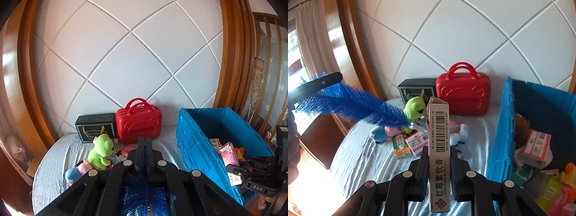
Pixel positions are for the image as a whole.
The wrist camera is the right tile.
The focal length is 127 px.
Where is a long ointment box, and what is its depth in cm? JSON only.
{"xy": [438, 141], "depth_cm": 10.6}
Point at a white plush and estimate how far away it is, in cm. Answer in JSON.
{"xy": [458, 135], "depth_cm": 58.5}
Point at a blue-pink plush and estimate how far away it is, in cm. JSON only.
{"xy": [382, 133], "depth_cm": 65.4}
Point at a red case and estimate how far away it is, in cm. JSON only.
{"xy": [463, 98], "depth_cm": 67.0}
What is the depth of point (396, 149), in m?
0.608
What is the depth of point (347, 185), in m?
0.465
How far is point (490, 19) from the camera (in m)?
0.480
